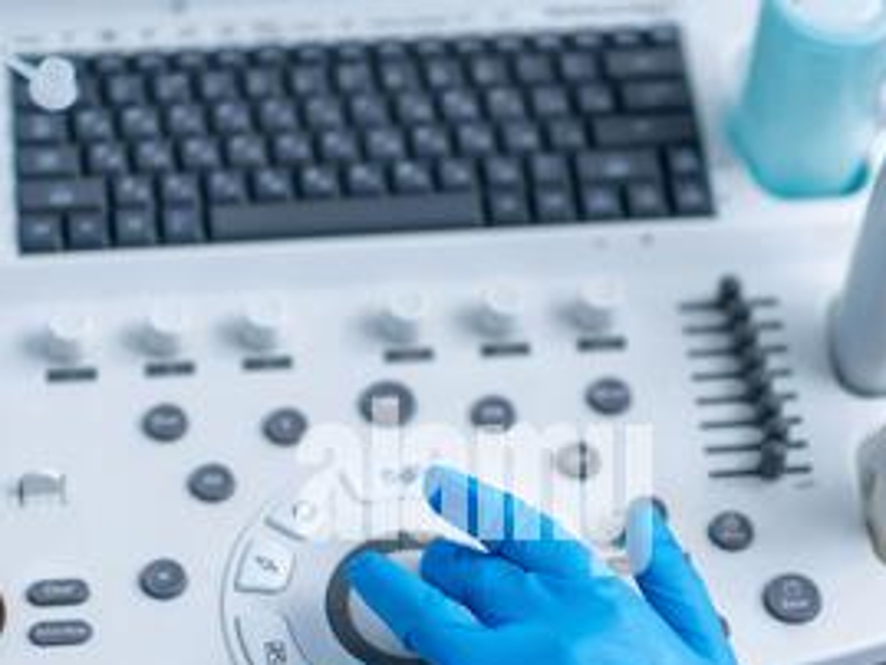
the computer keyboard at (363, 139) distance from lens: 1.4m.
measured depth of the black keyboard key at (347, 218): 1.4m.
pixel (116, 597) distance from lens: 1.3m.
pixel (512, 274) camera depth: 1.4m.
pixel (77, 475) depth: 1.3m.
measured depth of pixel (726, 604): 1.3m.
